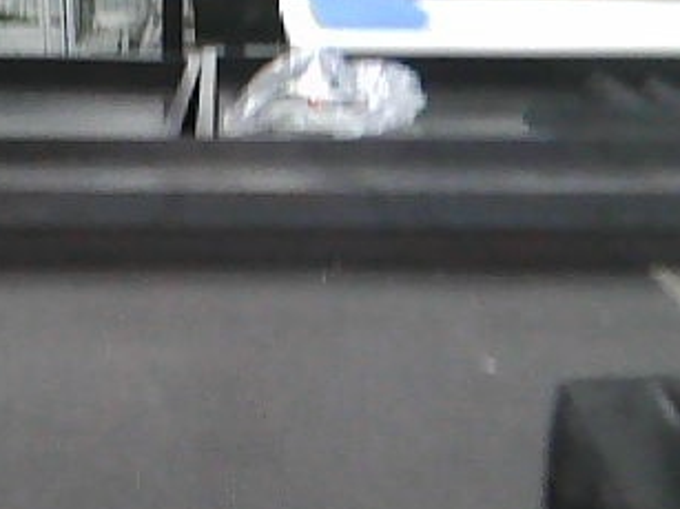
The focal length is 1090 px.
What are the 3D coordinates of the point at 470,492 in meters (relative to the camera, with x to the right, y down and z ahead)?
(0.075, 0.140, 0.682)

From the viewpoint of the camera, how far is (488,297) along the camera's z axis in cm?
92.6

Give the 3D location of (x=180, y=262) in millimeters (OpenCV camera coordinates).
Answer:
(-139, 7, 955)

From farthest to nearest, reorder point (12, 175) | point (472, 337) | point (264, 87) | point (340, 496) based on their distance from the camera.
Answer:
point (264, 87)
point (12, 175)
point (472, 337)
point (340, 496)

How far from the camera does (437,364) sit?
0.818 metres

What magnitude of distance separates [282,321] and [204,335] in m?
0.063

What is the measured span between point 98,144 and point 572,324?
549 mm

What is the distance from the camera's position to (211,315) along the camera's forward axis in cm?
87.3

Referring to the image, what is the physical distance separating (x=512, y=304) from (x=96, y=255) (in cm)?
35.3

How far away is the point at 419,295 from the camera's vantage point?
921 mm

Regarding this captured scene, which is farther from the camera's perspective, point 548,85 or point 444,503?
point 548,85

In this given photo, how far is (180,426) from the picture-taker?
73.1 cm

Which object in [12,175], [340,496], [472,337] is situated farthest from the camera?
[12,175]

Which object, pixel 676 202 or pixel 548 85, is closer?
pixel 676 202

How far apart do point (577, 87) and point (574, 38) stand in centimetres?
20.0

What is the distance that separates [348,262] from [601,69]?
1.094m

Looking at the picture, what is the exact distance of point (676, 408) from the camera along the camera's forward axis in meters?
0.105

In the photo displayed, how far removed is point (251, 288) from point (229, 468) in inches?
9.97

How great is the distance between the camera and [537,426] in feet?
2.461

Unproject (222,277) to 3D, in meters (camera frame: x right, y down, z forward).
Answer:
(-0.100, 0.020, 0.938)

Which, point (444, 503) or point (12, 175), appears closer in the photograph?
point (444, 503)

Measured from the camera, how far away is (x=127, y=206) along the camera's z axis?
0.927 metres

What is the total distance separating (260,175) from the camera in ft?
3.829
